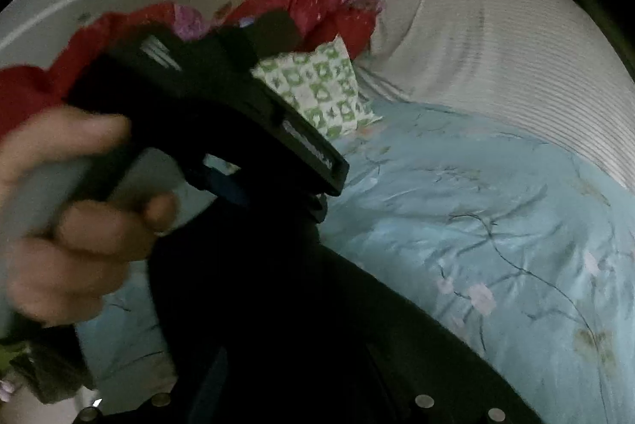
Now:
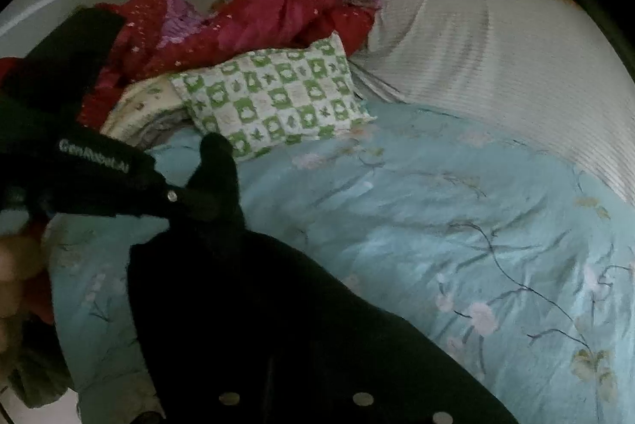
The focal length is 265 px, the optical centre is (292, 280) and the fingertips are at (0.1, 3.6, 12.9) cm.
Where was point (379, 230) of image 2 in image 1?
[384, 221]
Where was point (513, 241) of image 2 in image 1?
[513, 228]
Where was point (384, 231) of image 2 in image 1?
[388, 222]
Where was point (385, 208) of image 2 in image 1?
[390, 202]
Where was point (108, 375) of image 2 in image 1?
[128, 359]
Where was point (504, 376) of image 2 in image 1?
[504, 352]
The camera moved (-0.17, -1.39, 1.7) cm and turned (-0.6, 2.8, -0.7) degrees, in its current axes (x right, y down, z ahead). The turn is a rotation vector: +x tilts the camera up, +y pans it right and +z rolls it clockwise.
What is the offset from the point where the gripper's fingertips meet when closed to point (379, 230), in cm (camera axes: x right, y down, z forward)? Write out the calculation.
Same point in image 1: (384, 221)
Lens distortion: too large to triangulate
Estimated depth ~ 24.3 cm
Right of the camera ~ 8.4 cm
Down from the camera ~ -4.8 cm
Offset = (right, down, depth) - fingertips = (8.4, -4.8, 24.3) - (0.1, 3.6, 12.9) = (8.3, -8.4, 11.4) cm
Would the fingertips close on that exact spot? no
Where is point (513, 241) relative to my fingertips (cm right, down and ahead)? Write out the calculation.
Same point in image 1: (513, 228)
Lens distortion: noticeable, but triangulation still works here
With the camera's turn undone = (513, 228) rotated by (0.6, -2.8, 0.7) degrees = (493, 230)
Shift in x = 493 - 513 = -20 px
Pixels from centre = 493 - 292 = 201 px
Depth = (focal length * move right - pixels from centre * move ahead) / shift = (265 * (-0.17) - 201 * 1.7) / (-20) = (-45.05 - 341.7) / (-20) = -386.75 / (-20) = 19.3 cm
Right of the camera ~ 22.1 cm
Down from the camera ~ -4.0 cm
Offset = (right, down, depth) - fingertips = (22.1, -4.0, 19.3) - (0.1, 3.6, 12.9) = (22.0, -7.6, 6.4) cm
Would the fingertips close on that exact spot? no
